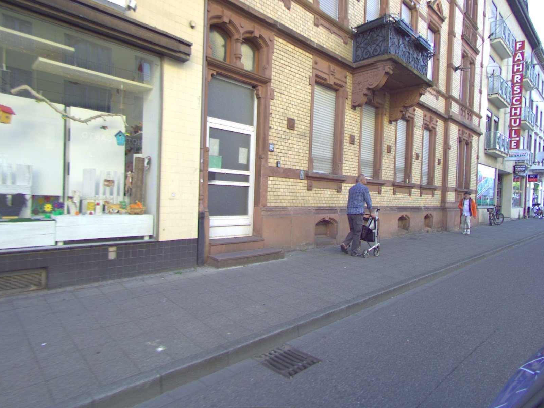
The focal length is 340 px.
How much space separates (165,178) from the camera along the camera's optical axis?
515 centimetres

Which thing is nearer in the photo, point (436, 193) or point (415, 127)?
point (415, 127)

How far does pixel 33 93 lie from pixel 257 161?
12.8ft

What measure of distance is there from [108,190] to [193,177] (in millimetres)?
1291

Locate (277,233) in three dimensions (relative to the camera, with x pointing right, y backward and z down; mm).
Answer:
(106, -7121, 592)

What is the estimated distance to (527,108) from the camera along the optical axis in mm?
24113

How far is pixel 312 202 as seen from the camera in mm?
8096

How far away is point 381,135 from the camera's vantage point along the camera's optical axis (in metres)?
10.4

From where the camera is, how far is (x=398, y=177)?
11.8 m

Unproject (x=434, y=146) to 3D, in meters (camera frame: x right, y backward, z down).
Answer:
(6.38, -13.57, -2.20)

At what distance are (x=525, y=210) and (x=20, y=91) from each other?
107ft

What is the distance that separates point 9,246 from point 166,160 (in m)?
2.25

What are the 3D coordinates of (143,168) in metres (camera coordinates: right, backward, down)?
(-1.98, -5.10, -0.53)

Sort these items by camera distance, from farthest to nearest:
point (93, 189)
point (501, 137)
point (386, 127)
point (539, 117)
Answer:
point (539, 117) → point (501, 137) → point (386, 127) → point (93, 189)

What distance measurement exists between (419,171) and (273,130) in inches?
300

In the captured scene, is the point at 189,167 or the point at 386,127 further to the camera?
the point at 386,127

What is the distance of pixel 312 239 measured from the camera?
313 inches

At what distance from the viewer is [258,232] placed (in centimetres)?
693

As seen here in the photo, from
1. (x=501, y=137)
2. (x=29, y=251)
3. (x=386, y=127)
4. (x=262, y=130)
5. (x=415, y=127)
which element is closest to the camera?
(x=29, y=251)

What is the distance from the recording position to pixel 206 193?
660 cm

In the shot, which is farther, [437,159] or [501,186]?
[501,186]

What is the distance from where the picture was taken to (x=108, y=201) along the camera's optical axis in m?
4.80

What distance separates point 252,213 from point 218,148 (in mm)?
1513
